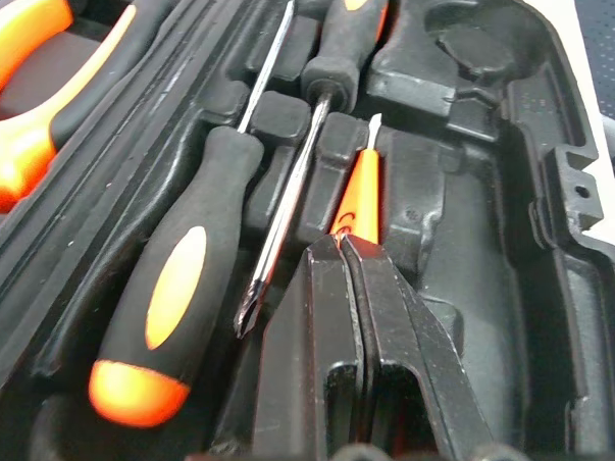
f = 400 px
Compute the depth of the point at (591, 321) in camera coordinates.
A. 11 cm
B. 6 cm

A. 11 cm

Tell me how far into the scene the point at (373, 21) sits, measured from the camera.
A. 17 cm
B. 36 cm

A. 17 cm

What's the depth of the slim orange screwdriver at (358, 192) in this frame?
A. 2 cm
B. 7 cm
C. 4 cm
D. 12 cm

D. 12 cm

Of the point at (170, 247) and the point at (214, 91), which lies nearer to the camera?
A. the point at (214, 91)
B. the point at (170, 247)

B. the point at (170, 247)

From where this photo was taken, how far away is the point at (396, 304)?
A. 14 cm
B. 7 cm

B. 7 cm

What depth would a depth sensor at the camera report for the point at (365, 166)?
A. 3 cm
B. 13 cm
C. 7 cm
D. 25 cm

B. 13 cm

